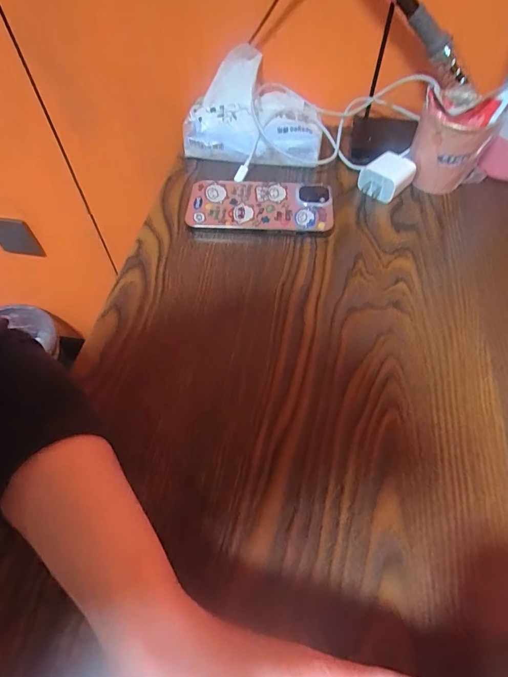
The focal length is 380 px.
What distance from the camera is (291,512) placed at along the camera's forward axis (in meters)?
0.241

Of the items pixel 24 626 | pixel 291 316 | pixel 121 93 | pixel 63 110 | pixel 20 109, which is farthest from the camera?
pixel 63 110

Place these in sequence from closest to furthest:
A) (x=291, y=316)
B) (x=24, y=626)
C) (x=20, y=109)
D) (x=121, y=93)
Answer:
(x=24, y=626) < (x=291, y=316) < (x=121, y=93) < (x=20, y=109)

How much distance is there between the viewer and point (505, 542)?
0.229 meters

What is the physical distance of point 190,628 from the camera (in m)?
0.159

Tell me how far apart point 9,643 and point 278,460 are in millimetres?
180

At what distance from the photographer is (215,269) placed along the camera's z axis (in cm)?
34.6

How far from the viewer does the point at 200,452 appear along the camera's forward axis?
0.267 m

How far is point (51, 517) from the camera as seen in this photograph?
0.631ft

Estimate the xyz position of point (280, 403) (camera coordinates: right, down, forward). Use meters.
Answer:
(0.020, 0.048, 0.283)

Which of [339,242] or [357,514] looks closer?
[357,514]

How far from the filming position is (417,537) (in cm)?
23.1

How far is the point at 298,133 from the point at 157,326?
250mm

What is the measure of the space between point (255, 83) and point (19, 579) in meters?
0.459

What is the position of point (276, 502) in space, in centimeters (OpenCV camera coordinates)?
(1.4, 10.6, 24.6)

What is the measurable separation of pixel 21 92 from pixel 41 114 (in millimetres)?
53

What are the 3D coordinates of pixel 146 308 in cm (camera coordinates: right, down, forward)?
(-9.1, -2.5, 32.3)

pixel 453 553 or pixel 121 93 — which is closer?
pixel 453 553

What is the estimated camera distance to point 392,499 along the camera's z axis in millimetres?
242

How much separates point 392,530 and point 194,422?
0.146m

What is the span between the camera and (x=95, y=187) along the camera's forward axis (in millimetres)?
1094

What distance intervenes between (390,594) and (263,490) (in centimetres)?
9.1

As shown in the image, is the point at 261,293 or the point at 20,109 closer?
the point at 261,293
